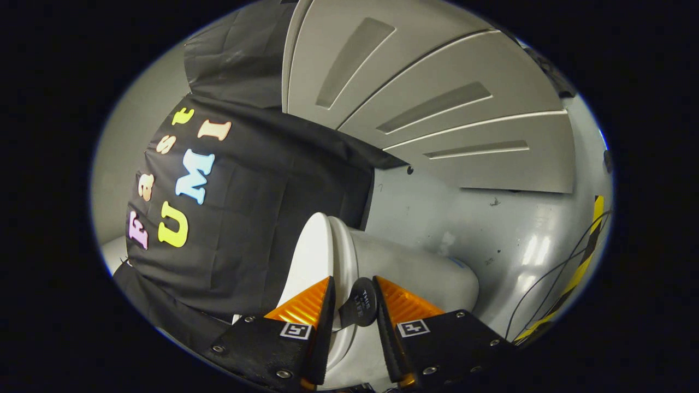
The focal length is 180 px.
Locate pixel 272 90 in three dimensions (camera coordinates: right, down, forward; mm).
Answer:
(-454, -719, 721)

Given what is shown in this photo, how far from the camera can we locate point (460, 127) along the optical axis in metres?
0.17

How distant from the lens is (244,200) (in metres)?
0.88

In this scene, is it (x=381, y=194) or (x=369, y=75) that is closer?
(x=369, y=75)

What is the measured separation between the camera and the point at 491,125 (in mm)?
138

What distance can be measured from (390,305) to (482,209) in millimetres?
446

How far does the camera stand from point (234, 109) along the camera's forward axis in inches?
32.52

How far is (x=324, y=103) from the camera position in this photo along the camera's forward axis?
226mm

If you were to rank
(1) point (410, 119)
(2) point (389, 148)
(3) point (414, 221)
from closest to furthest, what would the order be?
(1) point (410, 119), (2) point (389, 148), (3) point (414, 221)

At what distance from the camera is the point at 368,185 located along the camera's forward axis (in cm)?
109.6

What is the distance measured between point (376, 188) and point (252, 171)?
2.397 feet

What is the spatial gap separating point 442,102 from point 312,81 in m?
0.16

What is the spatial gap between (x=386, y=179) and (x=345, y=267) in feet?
2.57

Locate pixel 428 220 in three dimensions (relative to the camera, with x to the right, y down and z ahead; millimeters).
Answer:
(256, 68, 580)

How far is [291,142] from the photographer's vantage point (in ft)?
3.21

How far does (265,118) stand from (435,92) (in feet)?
3.56

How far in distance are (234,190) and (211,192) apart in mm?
167

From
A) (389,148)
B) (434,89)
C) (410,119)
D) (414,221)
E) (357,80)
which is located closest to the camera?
(434,89)

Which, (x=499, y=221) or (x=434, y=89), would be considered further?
(x=499, y=221)

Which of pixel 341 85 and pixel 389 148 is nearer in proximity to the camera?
pixel 341 85

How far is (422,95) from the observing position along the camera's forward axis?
5.81 inches

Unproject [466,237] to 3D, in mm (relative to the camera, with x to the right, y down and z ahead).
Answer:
(314, 110, 426)

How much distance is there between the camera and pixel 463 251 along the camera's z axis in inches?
16.55
